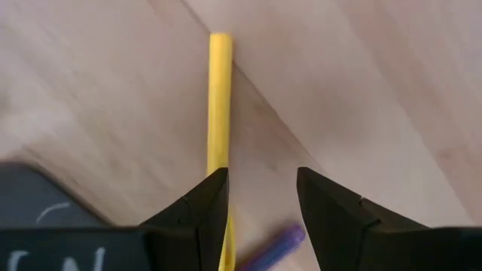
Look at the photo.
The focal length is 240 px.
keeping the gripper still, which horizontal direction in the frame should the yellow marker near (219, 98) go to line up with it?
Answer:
Right.
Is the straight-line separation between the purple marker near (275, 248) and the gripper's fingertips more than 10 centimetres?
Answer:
Nope.
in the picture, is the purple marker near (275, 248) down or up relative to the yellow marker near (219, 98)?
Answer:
Down.
